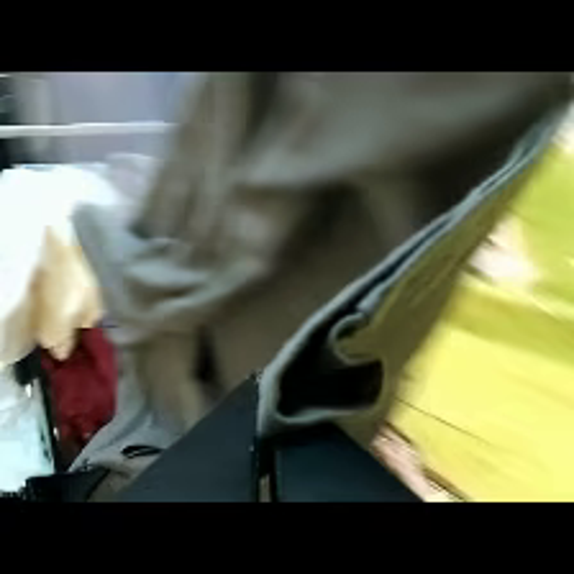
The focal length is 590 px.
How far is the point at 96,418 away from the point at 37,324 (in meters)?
0.182

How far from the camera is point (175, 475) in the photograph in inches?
4.17

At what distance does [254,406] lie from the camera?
0.139 metres

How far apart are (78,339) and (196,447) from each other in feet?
2.655

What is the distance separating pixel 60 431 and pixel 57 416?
0.024 metres

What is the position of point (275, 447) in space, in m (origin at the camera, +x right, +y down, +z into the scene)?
(0.005, 0.026, 0.121)

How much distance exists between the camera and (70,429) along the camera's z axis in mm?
883

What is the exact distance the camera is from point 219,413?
0.440 feet

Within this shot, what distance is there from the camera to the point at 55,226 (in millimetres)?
820

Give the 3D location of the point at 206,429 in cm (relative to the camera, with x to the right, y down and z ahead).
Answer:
(-1.0, 2.4, 12.6)

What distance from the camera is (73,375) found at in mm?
897

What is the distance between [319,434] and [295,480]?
1.9 cm

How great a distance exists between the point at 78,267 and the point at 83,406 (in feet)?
0.676

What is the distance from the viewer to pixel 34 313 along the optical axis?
888mm

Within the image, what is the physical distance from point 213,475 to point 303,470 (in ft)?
0.054

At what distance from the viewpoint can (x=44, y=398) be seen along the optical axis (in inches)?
36.93

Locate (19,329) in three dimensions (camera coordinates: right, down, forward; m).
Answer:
(-0.350, 0.016, 0.890)

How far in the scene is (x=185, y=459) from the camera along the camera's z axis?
0.112 meters
